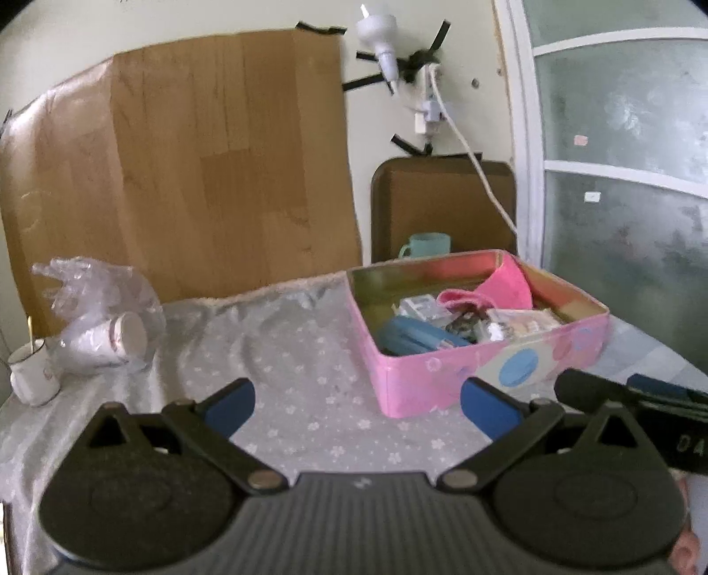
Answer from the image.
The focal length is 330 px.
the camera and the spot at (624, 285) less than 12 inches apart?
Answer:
no
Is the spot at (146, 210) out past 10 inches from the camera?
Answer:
yes
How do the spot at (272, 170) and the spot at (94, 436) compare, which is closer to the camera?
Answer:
Going with the spot at (94, 436).
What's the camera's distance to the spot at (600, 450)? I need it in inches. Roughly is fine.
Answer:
I'd estimate 2 inches.
